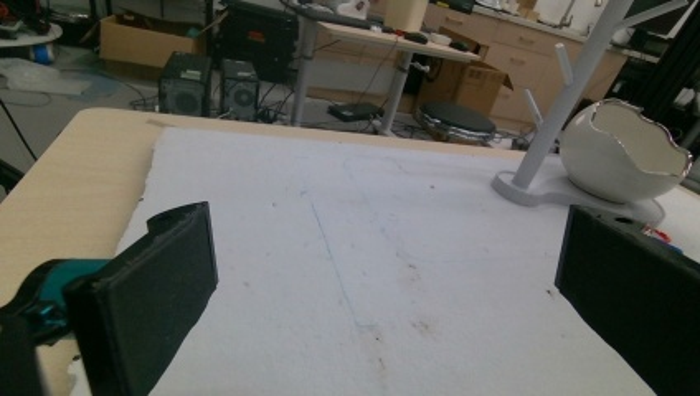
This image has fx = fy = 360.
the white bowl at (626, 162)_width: 4.9 inches
